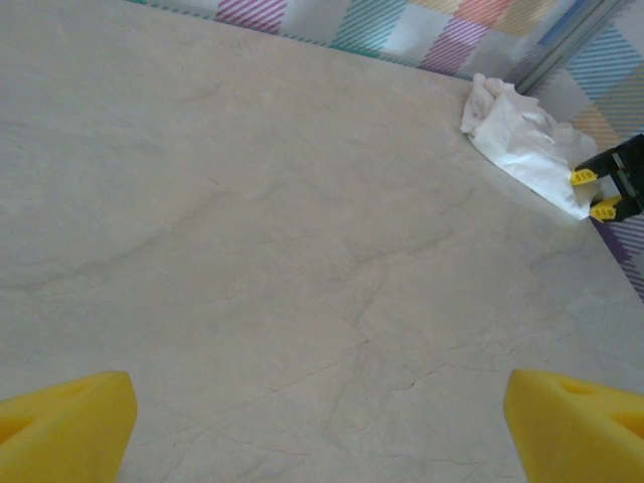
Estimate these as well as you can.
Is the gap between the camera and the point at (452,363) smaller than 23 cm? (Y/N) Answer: N.
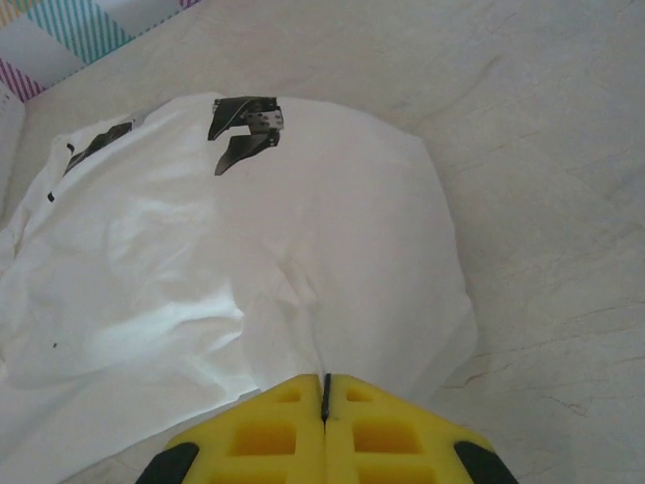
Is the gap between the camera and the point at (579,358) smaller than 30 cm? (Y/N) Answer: Y.
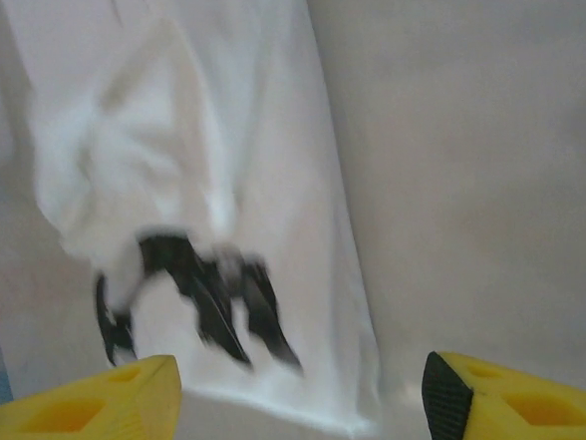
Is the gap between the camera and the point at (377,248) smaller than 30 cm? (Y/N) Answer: Y.
